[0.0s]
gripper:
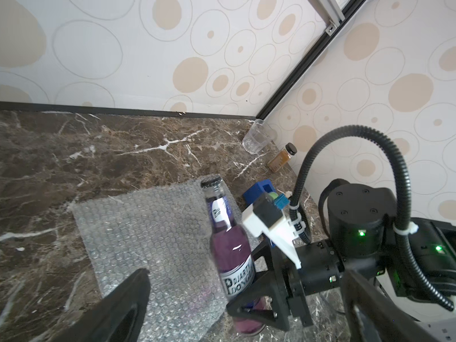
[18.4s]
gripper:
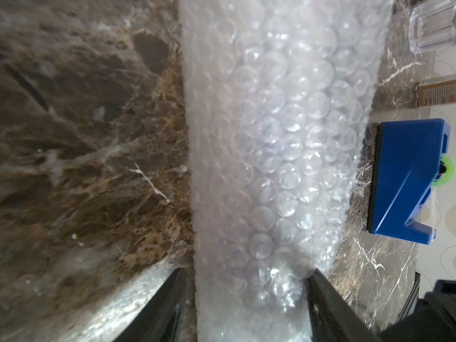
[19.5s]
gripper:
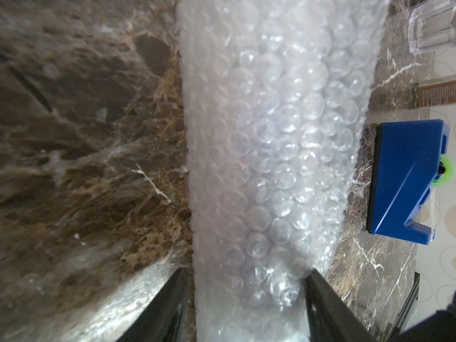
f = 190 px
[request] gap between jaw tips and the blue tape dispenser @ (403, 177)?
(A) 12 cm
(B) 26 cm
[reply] B
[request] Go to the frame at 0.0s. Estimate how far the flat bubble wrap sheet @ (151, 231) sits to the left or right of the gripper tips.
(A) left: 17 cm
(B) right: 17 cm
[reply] A
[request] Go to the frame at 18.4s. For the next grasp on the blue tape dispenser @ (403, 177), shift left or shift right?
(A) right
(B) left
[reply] A
